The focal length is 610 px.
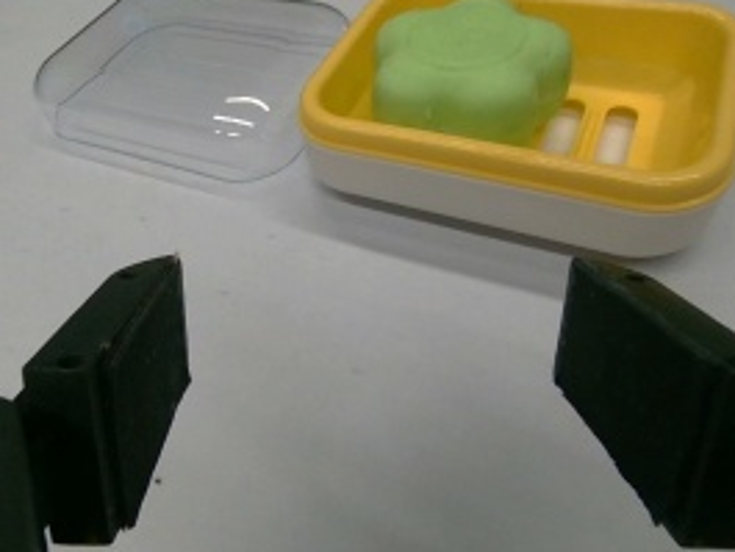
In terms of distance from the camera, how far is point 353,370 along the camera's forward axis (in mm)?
177

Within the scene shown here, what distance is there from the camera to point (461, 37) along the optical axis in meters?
0.193

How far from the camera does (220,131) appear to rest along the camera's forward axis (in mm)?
252

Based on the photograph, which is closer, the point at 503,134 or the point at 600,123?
the point at 503,134

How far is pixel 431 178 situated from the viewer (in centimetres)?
18.5

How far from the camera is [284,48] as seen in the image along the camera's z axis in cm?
28.6

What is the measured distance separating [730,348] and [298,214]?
16.1 centimetres

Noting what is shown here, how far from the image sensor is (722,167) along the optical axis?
162 millimetres

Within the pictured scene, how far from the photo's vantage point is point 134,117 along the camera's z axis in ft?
0.873

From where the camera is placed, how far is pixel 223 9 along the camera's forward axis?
0.316 metres

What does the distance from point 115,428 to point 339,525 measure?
0.096 meters

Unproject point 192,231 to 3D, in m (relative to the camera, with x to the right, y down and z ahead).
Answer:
(-0.065, -0.016, 0.219)

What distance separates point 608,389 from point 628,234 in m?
0.096

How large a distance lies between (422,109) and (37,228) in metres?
0.157

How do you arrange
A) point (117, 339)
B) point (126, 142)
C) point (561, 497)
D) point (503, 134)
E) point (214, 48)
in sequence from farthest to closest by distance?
1. point (214, 48)
2. point (126, 142)
3. point (503, 134)
4. point (561, 497)
5. point (117, 339)

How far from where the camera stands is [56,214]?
0.763ft

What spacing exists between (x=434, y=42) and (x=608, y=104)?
0.072 meters

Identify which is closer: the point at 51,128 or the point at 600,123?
the point at 600,123

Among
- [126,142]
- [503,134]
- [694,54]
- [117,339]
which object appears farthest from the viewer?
[126,142]

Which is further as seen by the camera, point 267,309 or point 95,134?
point 95,134

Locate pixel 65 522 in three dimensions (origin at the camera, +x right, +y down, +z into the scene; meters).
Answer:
(-0.036, 0.030, 0.069)

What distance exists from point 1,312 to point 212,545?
0.119m

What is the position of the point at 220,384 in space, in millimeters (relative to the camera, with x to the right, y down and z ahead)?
(-44, 32, 178)
